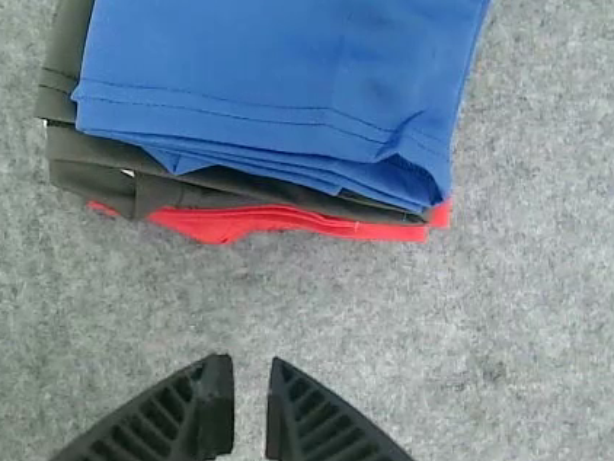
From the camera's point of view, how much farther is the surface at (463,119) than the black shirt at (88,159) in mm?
84

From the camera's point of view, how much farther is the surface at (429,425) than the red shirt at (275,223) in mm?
50

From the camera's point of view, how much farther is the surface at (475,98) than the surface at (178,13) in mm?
89

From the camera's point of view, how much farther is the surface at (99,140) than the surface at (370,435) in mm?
131

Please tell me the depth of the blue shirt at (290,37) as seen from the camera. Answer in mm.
245

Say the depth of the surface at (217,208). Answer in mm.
255

